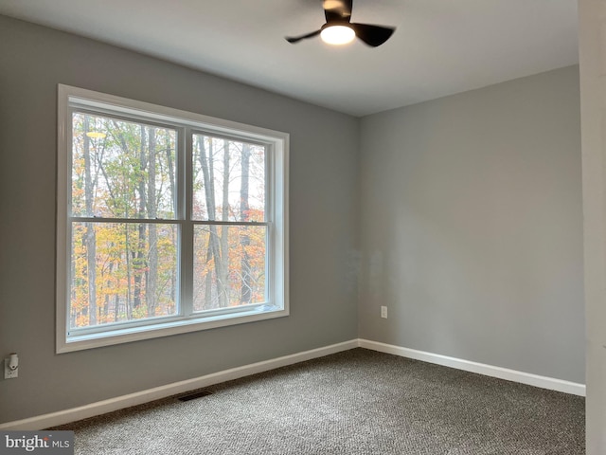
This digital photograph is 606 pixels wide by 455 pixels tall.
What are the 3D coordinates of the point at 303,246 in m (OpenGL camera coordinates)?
(0.00, -0.19, -4.26)

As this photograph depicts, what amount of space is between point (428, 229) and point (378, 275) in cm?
75

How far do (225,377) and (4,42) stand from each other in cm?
277

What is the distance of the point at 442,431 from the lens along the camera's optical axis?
267 centimetres

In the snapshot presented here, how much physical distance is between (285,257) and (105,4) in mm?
2423

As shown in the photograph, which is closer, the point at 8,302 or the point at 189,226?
the point at 8,302

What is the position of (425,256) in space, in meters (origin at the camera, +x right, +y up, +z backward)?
(1.18, -0.28, -4.25)

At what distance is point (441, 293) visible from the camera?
163 inches

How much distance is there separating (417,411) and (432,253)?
1.65 metres

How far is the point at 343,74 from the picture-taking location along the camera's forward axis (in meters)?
3.59

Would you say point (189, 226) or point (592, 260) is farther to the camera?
point (189, 226)

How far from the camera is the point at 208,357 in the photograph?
11.6ft

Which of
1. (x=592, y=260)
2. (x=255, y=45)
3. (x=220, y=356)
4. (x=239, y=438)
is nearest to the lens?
(x=592, y=260)

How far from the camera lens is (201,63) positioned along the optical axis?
131 inches

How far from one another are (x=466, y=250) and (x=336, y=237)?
1.28 m

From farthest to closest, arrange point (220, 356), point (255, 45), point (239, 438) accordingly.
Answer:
1. point (220, 356)
2. point (255, 45)
3. point (239, 438)

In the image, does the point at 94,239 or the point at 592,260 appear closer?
the point at 592,260

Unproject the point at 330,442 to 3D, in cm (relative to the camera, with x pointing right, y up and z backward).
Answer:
(16, -123, -252)

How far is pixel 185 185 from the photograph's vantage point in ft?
11.4

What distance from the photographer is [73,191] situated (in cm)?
296

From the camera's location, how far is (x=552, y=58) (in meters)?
3.22

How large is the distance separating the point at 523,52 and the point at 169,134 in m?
2.68

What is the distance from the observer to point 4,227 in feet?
8.46
